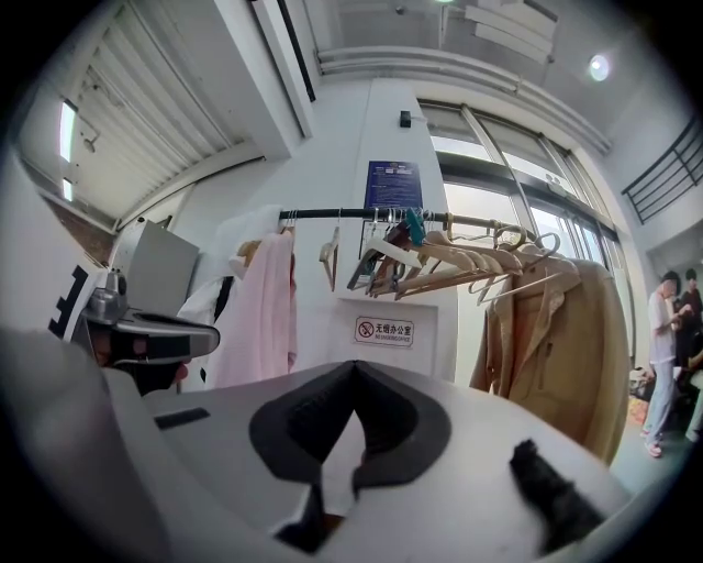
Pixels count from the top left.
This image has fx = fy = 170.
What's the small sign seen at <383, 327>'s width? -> Probably around 0.112 meters.
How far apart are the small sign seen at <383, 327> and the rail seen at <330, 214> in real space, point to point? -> About 0.489 meters apart.
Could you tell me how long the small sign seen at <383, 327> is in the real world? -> That's around 0.247 meters.
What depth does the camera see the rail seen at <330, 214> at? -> That's 0.466 meters.
